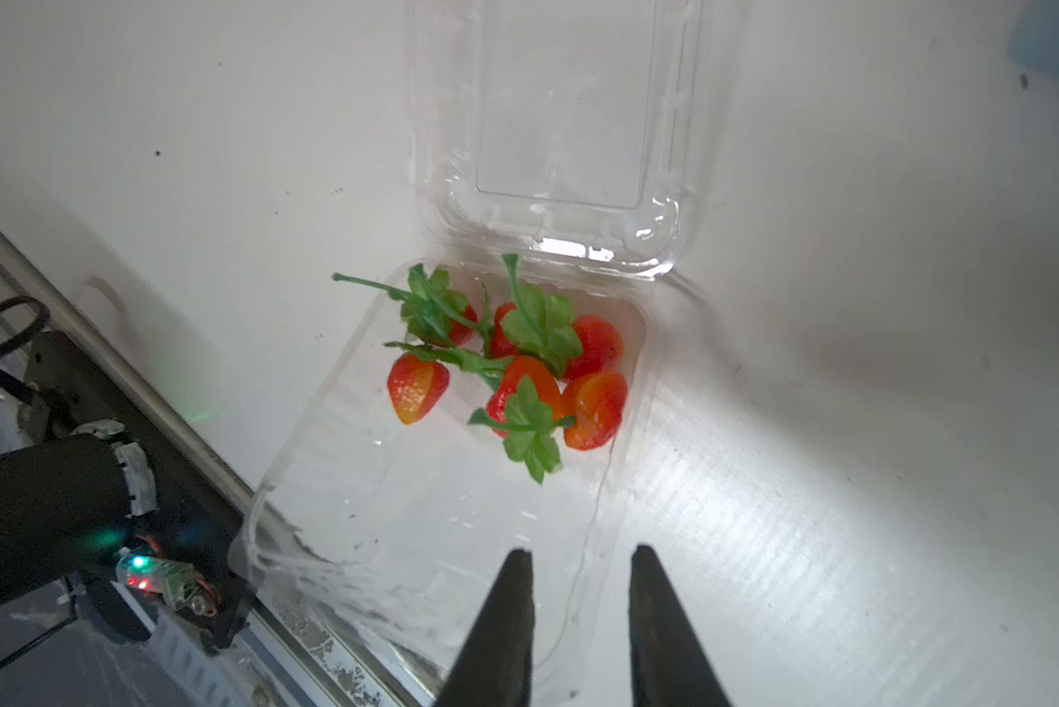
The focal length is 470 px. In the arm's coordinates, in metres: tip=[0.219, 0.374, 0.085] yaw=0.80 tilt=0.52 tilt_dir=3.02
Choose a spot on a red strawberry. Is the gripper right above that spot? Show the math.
Red strawberry: pixel (417, 381)
Spot straight below the gripper: (637, 455)
Offset right in the picture ≈ -0.068 m
Offset up in the picture ≈ 0.025 m
Picture right, in the arm's axes = (cos(yaw), sin(yaw)) = (cos(0.80), sin(0.80)) = (0.697, 0.717)
Picture up, in the arm's axes = (-sin(yaw), cos(yaw)) = (-0.717, 0.697)
Move = offset right × picture right + offset up × picture up = -0.068 × (0.697, 0.717) + 0.025 × (-0.717, 0.697) = (-0.065, -0.031) m
New position = tip + move = (0.219, 0.374) + (-0.065, -0.031) = (0.154, 0.343) m
Length of the move = √((-0.065)² + (-0.031)²) = 0.072 m
Lined up (within 0.02 m)? 0.072 ≥ 0.02, so no
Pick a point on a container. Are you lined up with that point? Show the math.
Container: pixel (577, 9)
Spot straight below the gripper: (637, 455)
Offset right in the picture ≈ -0.022 m
Offset up in the picture ≈ 0.143 m
Picture right, in the arm's axes = (cos(yaw), sin(yaw)) = (cos(0.80), sin(0.80)) = (0.697, 0.717)
Picture up, in the arm's axes = (-sin(yaw), cos(yaw)) = (-0.717, 0.697)
Move = offset right × picture right + offset up × picture up = -0.022 × (0.697, 0.717) + 0.143 × (-0.717, 0.697) = (-0.118, 0.084) m
New position = tip + move = (0.219, 0.374) + (-0.118, 0.084) = (0.101, 0.458) m
Length of the move = √((-0.118)² + 0.084²) = 0.145 m
Lined up (within 0.02 m)? 0.145 ≥ 0.02, so no
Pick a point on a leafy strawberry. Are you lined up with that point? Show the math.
Leafy strawberry: pixel (540, 323)
Spot straight below the gripper: (637, 455)
Offset right in the picture ≈ -0.026 m
Offset up in the picture ≈ 0.044 m
Picture right, in the arm's axes = (cos(yaw), sin(yaw)) = (cos(0.80), sin(0.80)) = (0.697, 0.717)
Picture up, in the arm's axes = (-sin(yaw), cos(yaw)) = (-0.717, 0.697)
Move = offset right × picture right + offset up × picture up = -0.026 × (0.697, 0.717) + 0.044 × (-0.717, 0.697) = (-0.050, 0.012) m
New position = tip + move = (0.219, 0.374) + (-0.050, 0.012) = (0.169, 0.386) m
Length of the move = √((-0.050)² + 0.012²) = 0.051 m
Lined up (within 0.02 m)? 0.051 ≥ 0.02, so no
